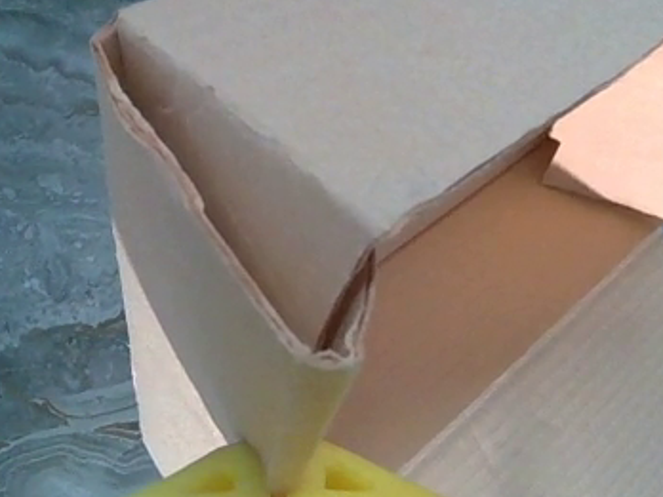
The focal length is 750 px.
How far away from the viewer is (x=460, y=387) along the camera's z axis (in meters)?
0.17

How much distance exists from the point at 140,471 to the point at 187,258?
0.22 meters

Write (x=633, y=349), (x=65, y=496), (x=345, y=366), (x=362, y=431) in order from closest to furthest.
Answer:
(x=345, y=366)
(x=362, y=431)
(x=633, y=349)
(x=65, y=496)

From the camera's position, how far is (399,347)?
0.17 metres

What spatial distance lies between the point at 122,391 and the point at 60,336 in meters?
0.03

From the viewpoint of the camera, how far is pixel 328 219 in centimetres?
6.3

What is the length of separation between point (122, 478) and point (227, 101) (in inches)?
9.19

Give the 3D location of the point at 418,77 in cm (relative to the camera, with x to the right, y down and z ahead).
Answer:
(0.8, -1.7, 7.3)

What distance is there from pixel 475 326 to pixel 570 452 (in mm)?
34

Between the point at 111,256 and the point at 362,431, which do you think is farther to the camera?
the point at 111,256

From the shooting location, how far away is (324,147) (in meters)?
0.07

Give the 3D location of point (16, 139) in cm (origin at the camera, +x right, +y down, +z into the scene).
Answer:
(-12.0, -4.1, 27.4)

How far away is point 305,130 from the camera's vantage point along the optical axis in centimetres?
6.6

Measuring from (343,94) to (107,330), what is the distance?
227mm

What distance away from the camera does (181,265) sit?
0.268 feet

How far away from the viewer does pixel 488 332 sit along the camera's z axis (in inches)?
6.94

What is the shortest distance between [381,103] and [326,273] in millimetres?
17

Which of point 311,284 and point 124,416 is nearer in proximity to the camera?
point 311,284

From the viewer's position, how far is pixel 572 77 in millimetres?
77

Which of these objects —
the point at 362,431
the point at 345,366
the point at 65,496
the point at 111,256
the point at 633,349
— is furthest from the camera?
the point at 111,256

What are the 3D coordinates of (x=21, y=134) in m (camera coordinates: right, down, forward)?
(-0.119, -0.044, 0.275)

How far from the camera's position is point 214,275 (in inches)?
2.92

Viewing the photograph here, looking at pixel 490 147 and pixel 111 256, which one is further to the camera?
pixel 111 256
